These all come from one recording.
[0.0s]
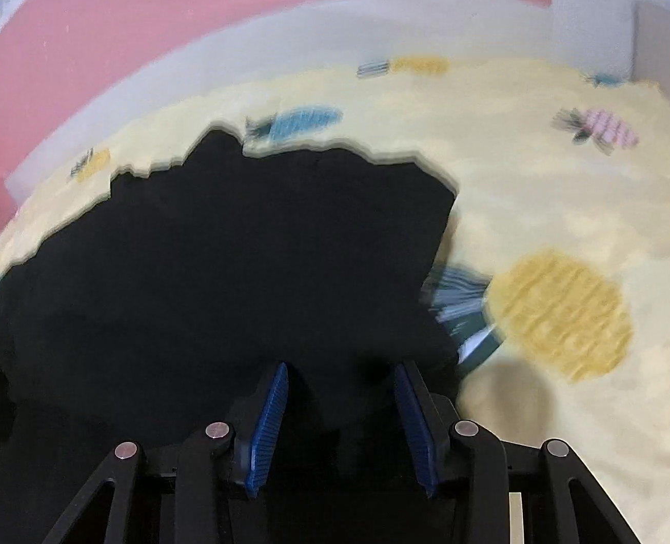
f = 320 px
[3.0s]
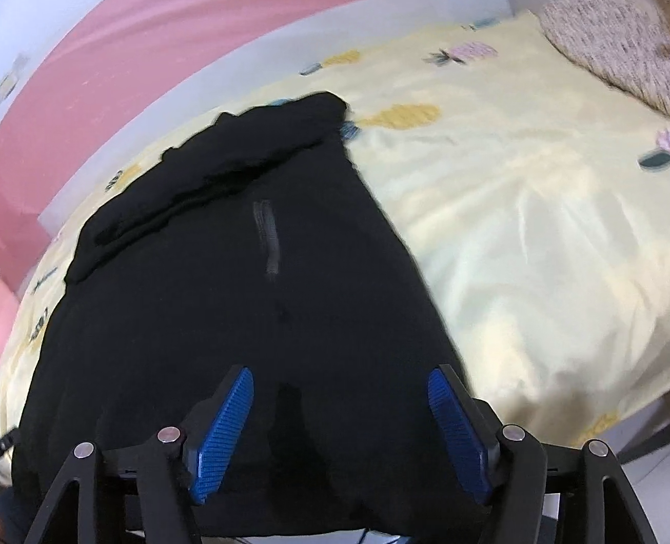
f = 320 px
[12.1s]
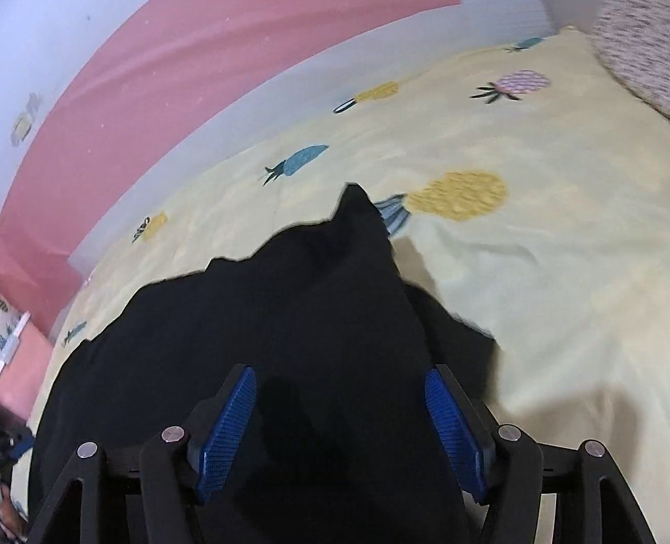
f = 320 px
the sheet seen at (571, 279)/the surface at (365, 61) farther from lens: The surface at (365, 61)
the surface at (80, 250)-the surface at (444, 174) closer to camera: The surface at (444, 174)
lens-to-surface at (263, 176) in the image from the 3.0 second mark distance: 35 cm
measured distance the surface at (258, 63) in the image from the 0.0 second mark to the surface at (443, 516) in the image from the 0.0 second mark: 74 cm
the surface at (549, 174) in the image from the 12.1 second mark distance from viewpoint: 29 cm
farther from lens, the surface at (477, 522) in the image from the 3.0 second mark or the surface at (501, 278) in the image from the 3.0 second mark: The surface at (501, 278) in the image from the 3.0 second mark
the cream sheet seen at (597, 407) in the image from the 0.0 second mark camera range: 13 cm
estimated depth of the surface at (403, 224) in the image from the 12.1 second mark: 33 cm
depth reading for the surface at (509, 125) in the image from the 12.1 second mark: 40 cm
